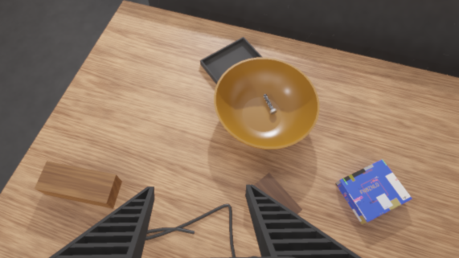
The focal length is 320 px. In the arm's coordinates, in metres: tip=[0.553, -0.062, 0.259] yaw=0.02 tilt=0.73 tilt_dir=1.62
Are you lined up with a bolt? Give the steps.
Bolt: at (270, 105)
Spot straight below the gripper: (207, 245)
Error right in the picture ≈ 0.108 m
Error up in the picture ≈ 0.203 m
Picture right, in the arm's axes = (cos(yaw), sin(yaw)) = (cos(0.02), sin(0.02)) = (1.000, 0.020)
Picture up, in the arm's axes = (-sin(yaw), cos(yaw)) = (-0.020, 1.000)
Move = error right × picture right + error up × picture up = 0.108 × (1.000, 0.020) + 0.203 × (-0.020, 1.000) = (0.104, 0.205) m
Target = tip + move = (0.553, -0.062) + (0.104, 0.205) = (0.657, 0.143) m
Length of the move = √(0.104² + 0.205²) = 0.230 m
Lined up (within 0.02 m)? 0.230 ≥ 0.02, so no
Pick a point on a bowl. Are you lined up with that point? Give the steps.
Bowl: at (254, 109)
Spot straight below the gripper: (207, 245)
Error right in the picture ≈ 0.083 m
Error up in the picture ≈ 0.201 m
Picture right, in the arm's axes = (cos(yaw), sin(yaw)) = (cos(0.02), sin(0.02)) = (1.000, 0.020)
Picture up, in the arm's axes = (-sin(yaw), cos(yaw)) = (-0.020, 1.000)
Move = error right × picture right + error up × picture up = 0.083 × (1.000, 0.020) + 0.201 × (-0.020, 1.000) = (0.079, 0.203) m
Target = tip + move = (0.553, -0.062) + (0.079, 0.203) = (0.632, 0.141) m
Length of the move = √(0.079² + 0.203²) = 0.218 m
Lined up (within 0.02 m)? 0.218 ≥ 0.02, so no
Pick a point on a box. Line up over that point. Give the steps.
Box: at (372, 191)
Spot straight below the gripper: (207, 245)
Error right in the picture ≈ 0.228 m
Error up in the picture ≈ 0.060 m
Picture right, in the arm's axes = (cos(yaw), sin(yaw)) = (cos(0.02), sin(0.02)) = (1.000, 0.020)
Picture up, in the arm's axes = (-sin(yaw), cos(yaw)) = (-0.020, 1.000)
Move = error right × picture right + error up × picture up = 0.228 × (1.000, 0.020) + 0.060 × (-0.020, 1.000) = (0.227, 0.065) m
Target = tip + move = (0.553, -0.062) + (0.227, 0.065) = (0.780, 0.003) m
Length of the move = √(0.227² + 0.065²) = 0.236 m
Lined up already (within 0.02 m)? 0.236 ≥ 0.02, so no
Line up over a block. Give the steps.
Block: at (79, 184)
Spot straight below the gripper: (207, 245)
Error right in the picture ≈ -0.173 m
Error up in the picture ≈ 0.077 m
Picture right, in the arm's axes = (cos(yaw), sin(yaw)) = (cos(0.02), sin(0.02)) = (1.000, 0.020)
Picture up, in the arm's axes = (-sin(yaw), cos(yaw)) = (-0.020, 1.000)
Move = error right × picture right + error up × picture up = -0.173 × (1.000, 0.020) + 0.077 × (-0.020, 1.000) = (-0.175, 0.074) m
Target = tip + move = (0.553, -0.062) + (-0.175, 0.074) = (0.378, 0.012) m
Length of the move = √((-0.175)² + 0.074²) = 0.190 m
Lined up already (within 0.02 m)? 0.190 ≥ 0.02, so no
